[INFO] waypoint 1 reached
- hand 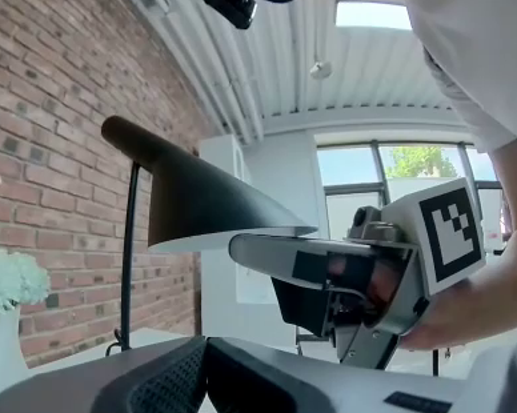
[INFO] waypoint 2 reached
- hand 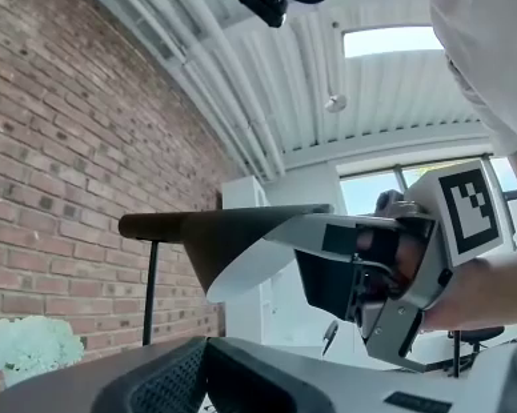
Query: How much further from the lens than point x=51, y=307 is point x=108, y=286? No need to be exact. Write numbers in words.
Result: twenty-one centimetres
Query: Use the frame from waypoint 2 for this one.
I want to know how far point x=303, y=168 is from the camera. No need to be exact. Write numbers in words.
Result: two hundred eighty-five centimetres
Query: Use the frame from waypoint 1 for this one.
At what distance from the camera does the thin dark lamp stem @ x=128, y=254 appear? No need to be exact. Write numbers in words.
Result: twenty centimetres
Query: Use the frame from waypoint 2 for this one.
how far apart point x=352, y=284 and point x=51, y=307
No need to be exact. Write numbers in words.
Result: sixty-eight centimetres
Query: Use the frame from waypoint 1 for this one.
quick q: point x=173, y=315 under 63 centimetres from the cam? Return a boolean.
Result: false
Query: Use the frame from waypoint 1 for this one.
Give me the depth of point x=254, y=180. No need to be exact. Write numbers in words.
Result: two hundred sixty-two centimetres
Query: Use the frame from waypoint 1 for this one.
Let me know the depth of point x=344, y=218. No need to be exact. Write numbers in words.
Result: two hundred seventy-six centimetres
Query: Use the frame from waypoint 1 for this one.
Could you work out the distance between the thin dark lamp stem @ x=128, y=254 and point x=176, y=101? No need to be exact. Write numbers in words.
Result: one hundred forty-one centimetres
